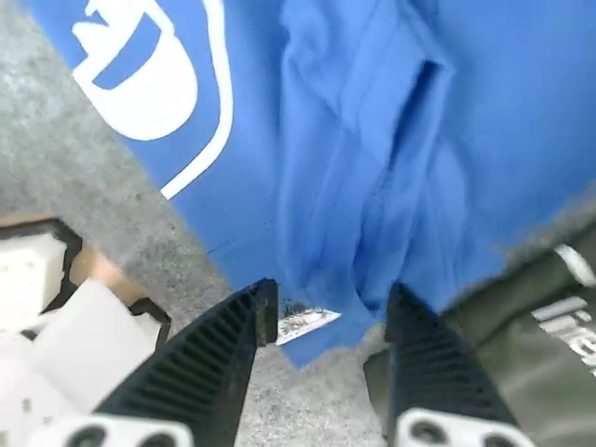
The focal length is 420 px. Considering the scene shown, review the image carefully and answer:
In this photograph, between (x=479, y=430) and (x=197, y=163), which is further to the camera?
(x=197, y=163)

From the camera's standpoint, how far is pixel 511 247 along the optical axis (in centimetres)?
18.2

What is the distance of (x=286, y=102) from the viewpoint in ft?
0.503

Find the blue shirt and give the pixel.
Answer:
[372,186]

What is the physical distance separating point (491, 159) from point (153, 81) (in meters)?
0.131

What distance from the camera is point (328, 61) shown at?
0.486ft

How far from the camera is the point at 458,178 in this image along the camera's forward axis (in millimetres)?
165

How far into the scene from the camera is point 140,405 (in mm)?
81

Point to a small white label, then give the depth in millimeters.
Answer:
(307,321), 181 millimeters

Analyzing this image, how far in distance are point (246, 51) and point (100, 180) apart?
0.260 feet

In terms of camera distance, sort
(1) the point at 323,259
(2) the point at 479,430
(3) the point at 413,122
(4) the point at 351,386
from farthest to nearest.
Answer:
(4) the point at 351,386 > (1) the point at 323,259 > (3) the point at 413,122 > (2) the point at 479,430

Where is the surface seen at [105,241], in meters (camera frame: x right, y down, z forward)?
(-0.087, 0.008, 0.182)

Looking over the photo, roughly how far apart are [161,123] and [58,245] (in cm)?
7.3

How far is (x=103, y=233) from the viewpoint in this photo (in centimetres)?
18.1

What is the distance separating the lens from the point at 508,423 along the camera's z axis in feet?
0.256

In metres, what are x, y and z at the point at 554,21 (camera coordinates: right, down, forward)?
(0.084, -0.068, 0.142)

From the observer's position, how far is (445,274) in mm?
179

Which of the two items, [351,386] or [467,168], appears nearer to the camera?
[467,168]

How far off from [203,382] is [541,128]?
0.147 m
